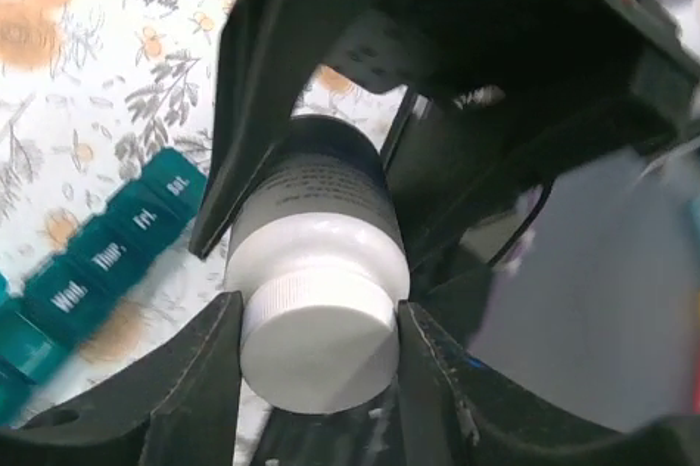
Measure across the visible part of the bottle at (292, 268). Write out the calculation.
True size ≈ 4.6 cm
Edges: (226, 281), (403, 248)
Size in pixels = sqrt((403 - 226)^2 + (281 - 248)^2) = 180 px
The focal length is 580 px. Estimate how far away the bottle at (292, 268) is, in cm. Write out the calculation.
Distance = focal length * true size / size in pixels = 580 * 4.6 / 180 = 14.8 cm
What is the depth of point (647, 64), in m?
0.128
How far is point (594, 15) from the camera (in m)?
0.126
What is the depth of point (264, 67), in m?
0.140
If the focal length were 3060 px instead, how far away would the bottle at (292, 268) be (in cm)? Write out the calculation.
Distance = focal length * true size / size in pixels = 3060 * 4.6 / 180 = 78.2 cm
